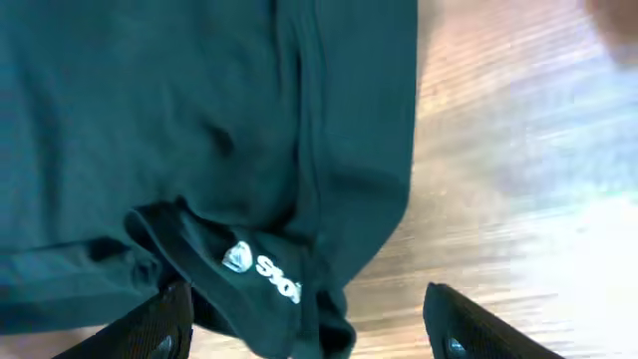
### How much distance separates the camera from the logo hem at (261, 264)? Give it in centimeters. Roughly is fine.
Somewhere near 21 centimeters.

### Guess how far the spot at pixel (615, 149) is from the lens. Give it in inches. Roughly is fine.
About 7 inches.

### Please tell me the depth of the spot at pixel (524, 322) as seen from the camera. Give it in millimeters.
About 199 millimeters.

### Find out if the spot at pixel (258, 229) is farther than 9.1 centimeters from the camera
Yep

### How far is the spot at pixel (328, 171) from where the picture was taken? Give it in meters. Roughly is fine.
Approximately 0.21 meters.

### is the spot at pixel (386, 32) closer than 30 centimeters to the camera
Yep

